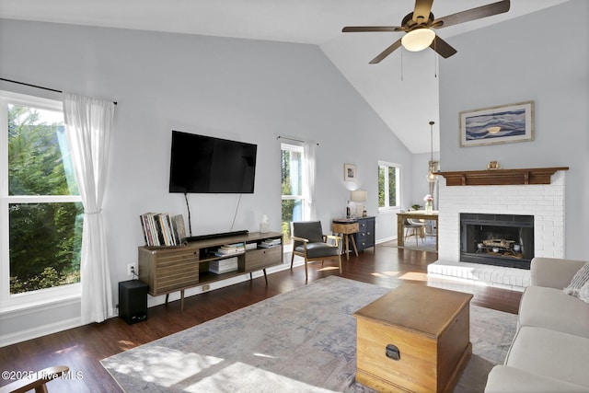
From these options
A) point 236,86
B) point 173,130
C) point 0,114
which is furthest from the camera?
point 236,86

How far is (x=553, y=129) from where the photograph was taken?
167 inches

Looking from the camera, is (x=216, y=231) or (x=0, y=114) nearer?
(x=0, y=114)

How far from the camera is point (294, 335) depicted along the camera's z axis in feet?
8.83

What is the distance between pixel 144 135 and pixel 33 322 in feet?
6.59

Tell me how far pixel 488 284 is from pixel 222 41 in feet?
16.1

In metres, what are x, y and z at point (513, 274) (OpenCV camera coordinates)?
(2.96, 1.06, 4.16)

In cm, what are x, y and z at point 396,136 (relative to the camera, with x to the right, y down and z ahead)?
(281, -165, 848)

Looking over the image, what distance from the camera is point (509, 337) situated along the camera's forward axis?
2641 mm

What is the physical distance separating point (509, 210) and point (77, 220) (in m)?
5.55

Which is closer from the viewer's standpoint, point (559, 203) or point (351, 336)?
point (351, 336)

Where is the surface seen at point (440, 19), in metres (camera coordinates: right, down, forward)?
(1.15, -1.39, 2.41)

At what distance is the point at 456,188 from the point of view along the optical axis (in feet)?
16.5

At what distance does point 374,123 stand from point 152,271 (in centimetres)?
603

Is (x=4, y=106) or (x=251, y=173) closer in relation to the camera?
(x=4, y=106)

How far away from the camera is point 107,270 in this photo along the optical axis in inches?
118

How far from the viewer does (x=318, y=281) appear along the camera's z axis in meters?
4.35

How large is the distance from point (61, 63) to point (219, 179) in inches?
76.6

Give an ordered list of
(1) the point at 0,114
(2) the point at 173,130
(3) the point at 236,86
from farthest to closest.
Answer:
1. (3) the point at 236,86
2. (2) the point at 173,130
3. (1) the point at 0,114

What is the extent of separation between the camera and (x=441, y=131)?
5199 millimetres

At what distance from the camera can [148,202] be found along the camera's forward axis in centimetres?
343

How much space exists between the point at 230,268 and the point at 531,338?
2.99 meters

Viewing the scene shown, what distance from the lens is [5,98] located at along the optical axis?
2604mm
